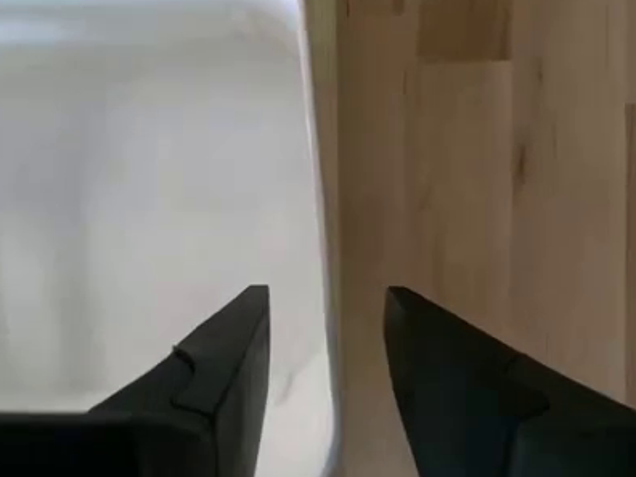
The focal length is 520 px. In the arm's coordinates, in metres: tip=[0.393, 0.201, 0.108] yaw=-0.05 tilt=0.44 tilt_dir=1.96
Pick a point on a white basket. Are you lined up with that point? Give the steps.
White basket: at (31, 201)
Going straight down, the gripper lands at: (368, 278)
Gap right in the image ≈ -0.133 m
Gap up in the image ≈ 0.031 m
Image right, in the arm's axes = (cos(yaw), sin(yaw)) = (cos(-0.05), sin(-0.05)) = (0.999, -0.050)
Image up, in the arm's axes = (-sin(yaw), cos(yaw)) = (0.050, 0.999)
Move = gap right × image right + gap up × image up = -0.133 × (0.999, -0.050) + 0.031 × (0.050, 0.999) = (-0.131, 0.038) m
New position = tip + move = (0.393, 0.201) + (-0.131, 0.038) = (0.262, 0.239) m
Length of the move = √((-0.131)² + 0.038²) = 0.136 m
Lined up (within 0.02 m)? 0.136 ≥ 0.02, so no
